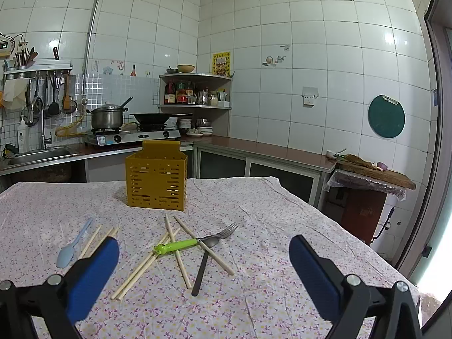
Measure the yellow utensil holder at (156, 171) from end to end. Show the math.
Physical size ≈ 18.4 cm
Edge pixels: (155, 208), (156, 140)
Size in the image = √((156 - 155)² + (208 - 140)²) = 68 px
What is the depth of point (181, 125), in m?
2.153
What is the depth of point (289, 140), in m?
1.718
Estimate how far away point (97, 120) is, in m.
1.278
